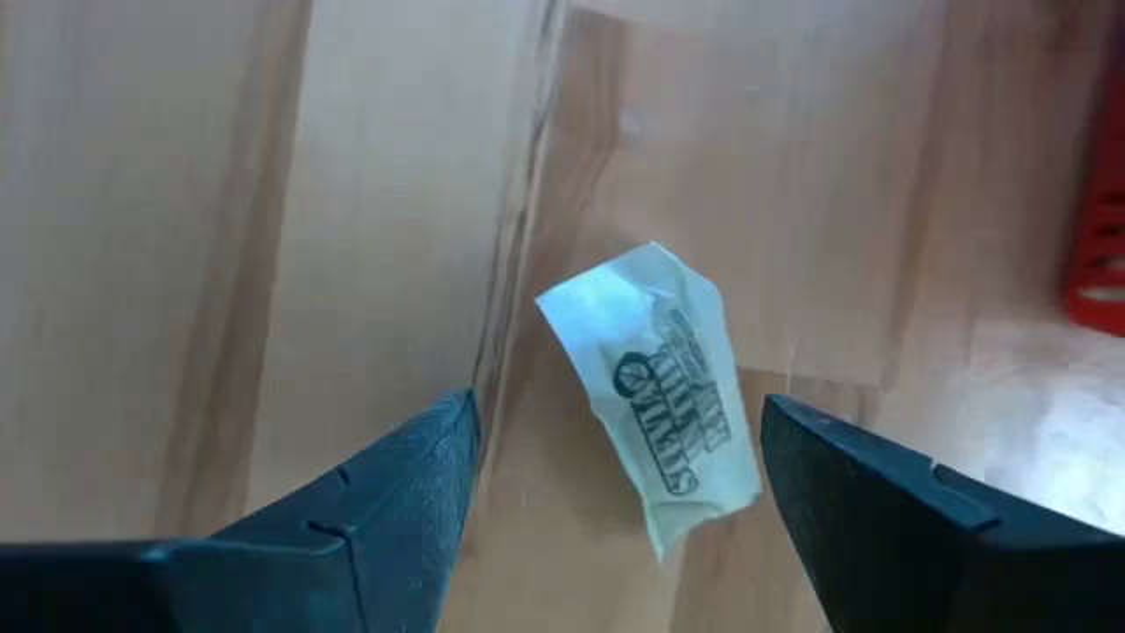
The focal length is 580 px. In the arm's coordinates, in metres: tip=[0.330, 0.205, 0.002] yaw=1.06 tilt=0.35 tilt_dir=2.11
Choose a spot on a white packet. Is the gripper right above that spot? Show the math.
White packet: at (660, 408)
Going straight down, the gripper lands at: (625, 417)
Offset right in the picture ≈ 0.006 m
Offset up in the picture ≈ 0.002 m
Picture right, in the arm's axes = (cos(yaw), sin(yaw)) = (cos(1.06), sin(1.06)) = (0.489, 0.872)
Picture up, in the arm's axes = (-sin(yaw), cos(yaw)) = (-0.872, 0.489)
Move = offset right × picture right + offset up × picture up = 0.006 × (0.489, 0.872) + 0.002 × (-0.872, 0.489) = (0.001, 0.006) m
Target = tip + move = (0.330, 0.205) + (0.001, 0.006) = (0.331, 0.211) m
Distance to move = √(0.001² + 0.006²) = 0.006 m
Lined up (within 0.02 m)? 0.006 < 0.02, so yes
